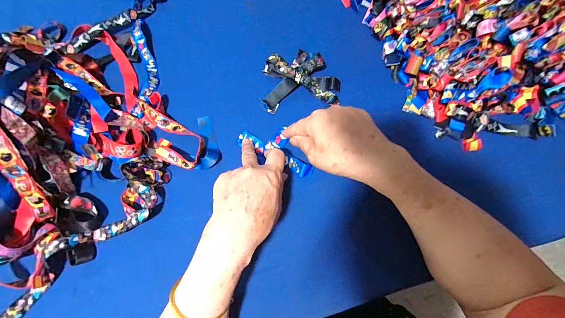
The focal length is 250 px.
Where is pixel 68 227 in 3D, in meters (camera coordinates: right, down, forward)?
(-0.305, 0.097, 0.358)

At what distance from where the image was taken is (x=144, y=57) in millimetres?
447

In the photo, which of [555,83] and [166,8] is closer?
[555,83]

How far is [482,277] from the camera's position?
0.854 ft

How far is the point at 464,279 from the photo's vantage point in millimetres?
272

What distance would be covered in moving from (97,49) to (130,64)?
0.078 meters

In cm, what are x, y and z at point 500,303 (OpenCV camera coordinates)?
(22.3, 14.7, 25.8)

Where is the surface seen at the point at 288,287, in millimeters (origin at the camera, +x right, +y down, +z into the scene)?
(8, 167, 328)

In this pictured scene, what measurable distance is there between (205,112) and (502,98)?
0.455m

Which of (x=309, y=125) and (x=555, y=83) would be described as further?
(x=555, y=83)

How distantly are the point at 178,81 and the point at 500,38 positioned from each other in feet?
1.684

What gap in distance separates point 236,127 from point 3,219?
325mm

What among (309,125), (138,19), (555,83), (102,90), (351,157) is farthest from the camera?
(138,19)

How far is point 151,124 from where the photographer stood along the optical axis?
0.408 metres

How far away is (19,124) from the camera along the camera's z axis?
32.3cm

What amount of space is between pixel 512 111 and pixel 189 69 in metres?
0.521

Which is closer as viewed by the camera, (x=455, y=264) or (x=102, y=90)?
(x=455, y=264)

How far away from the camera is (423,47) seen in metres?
0.386

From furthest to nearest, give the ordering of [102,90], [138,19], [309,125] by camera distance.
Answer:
[138,19] → [102,90] → [309,125]

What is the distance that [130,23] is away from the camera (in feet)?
1.542

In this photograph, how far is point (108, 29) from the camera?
1.524 feet

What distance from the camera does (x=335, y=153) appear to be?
0.914 feet

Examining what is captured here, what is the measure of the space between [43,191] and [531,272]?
583 millimetres
